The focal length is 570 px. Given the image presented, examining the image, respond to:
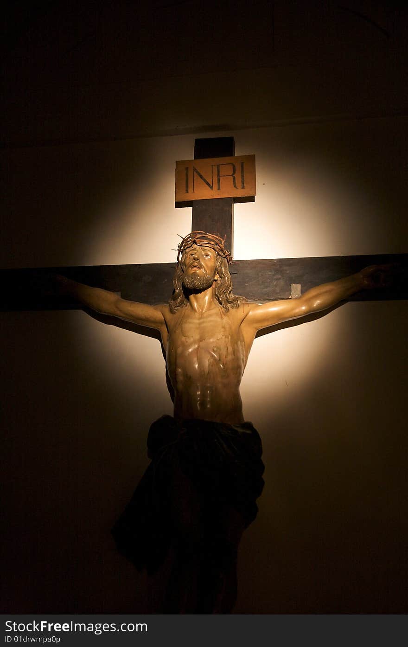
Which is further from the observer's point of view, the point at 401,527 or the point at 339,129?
the point at 339,129

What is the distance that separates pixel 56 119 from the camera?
11.8 ft

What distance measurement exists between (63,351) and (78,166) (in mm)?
1181

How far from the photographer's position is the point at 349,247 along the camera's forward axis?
3.15m

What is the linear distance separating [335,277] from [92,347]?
4.66 ft

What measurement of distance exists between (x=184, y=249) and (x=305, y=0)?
6.09 ft

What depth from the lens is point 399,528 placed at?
2.80 metres

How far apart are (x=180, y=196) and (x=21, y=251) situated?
105 cm

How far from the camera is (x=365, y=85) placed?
331 cm

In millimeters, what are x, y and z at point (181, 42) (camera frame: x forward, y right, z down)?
(3605, -143, -1789)

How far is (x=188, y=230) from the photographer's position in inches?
130

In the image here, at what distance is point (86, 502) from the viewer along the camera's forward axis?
3072 mm

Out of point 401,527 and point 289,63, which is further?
point 289,63

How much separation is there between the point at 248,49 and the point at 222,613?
3.16m

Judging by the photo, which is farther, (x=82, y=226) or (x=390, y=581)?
(x=82, y=226)

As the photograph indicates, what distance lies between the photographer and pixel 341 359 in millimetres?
3031

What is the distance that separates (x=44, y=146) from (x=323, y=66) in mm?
1802

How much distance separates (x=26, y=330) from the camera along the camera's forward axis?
11.0 feet

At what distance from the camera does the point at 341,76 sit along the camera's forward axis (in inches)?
132

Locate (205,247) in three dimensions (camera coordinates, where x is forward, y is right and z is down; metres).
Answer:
(2.98, 0.01, -0.40)

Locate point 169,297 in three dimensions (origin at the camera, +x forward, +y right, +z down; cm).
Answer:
(316, -19, -14)
